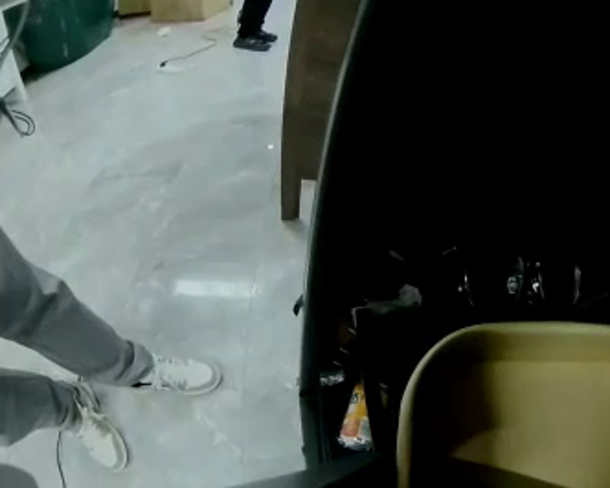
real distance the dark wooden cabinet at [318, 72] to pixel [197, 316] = 73.2 centimetres.
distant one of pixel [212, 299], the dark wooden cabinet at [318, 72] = Pixel [212, 299].
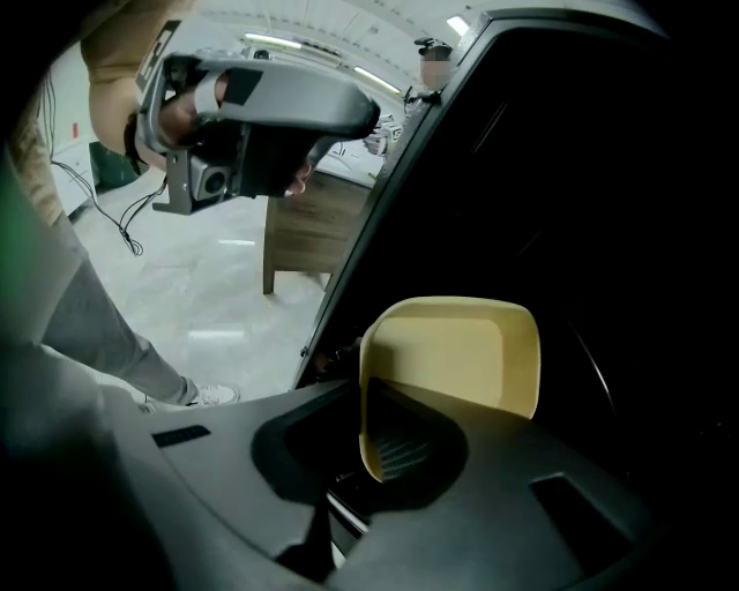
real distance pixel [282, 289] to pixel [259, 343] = 39.2 centimetres.
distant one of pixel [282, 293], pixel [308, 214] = Pixel [282, 293].
